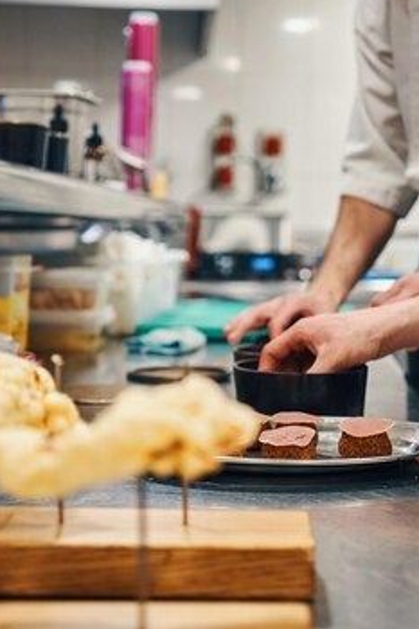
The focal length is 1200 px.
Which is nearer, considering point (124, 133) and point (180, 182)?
point (124, 133)

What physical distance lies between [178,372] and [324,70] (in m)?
5.02

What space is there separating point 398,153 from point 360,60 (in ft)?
0.68

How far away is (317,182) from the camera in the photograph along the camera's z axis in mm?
6581

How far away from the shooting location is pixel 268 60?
6.53m

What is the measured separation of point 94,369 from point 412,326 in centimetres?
63

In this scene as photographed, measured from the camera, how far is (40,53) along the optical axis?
626 centimetres

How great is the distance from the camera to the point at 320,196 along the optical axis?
660 centimetres

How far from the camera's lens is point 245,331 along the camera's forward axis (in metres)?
1.91

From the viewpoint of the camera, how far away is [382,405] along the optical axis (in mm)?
1697

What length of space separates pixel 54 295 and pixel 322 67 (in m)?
4.57

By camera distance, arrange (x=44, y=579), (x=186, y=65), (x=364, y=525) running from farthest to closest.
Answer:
(x=186, y=65)
(x=364, y=525)
(x=44, y=579)

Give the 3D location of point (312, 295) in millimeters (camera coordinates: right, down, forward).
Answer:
(169, -31, 1978)

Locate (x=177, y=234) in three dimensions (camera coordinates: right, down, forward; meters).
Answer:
(-0.15, -0.37, 5.50)

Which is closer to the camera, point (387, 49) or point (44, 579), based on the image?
point (44, 579)

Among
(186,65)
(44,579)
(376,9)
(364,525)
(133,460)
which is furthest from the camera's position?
(186,65)

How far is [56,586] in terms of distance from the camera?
735 millimetres

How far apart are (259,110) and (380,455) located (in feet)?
18.1

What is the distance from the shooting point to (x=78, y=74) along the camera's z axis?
20.5 ft

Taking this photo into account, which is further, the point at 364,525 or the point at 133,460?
the point at 364,525

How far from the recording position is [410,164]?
7.32ft

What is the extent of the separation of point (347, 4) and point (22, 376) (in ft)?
19.7

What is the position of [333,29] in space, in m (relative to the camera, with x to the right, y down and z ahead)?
(0.68, -1.56, 6.53)
